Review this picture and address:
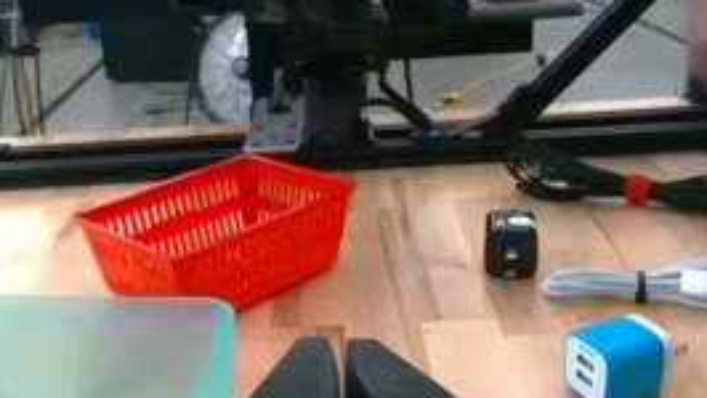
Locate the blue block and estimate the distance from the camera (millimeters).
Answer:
[623, 359], 408 millimeters

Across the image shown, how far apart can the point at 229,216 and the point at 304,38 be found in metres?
0.18

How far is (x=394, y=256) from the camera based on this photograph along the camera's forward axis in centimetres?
56.7

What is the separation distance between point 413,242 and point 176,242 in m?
0.16

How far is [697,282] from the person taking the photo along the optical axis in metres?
0.49

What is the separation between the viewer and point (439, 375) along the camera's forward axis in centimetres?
44.0

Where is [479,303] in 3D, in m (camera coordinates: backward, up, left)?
(-0.505, -0.061, -0.071)

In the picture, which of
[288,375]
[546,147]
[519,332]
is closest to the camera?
[288,375]

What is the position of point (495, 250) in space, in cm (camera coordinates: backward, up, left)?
(-52.9, -3.2, -8.3)

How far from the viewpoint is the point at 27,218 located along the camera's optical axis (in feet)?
2.13

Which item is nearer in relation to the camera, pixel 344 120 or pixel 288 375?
pixel 288 375

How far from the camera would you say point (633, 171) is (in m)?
0.69

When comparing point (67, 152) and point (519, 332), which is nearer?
point (519, 332)

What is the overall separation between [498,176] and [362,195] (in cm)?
11.0

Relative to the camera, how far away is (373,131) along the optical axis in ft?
2.48

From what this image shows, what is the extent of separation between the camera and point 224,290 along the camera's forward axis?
49.5 cm

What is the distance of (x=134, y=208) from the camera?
0.57 metres

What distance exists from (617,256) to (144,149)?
41.4cm
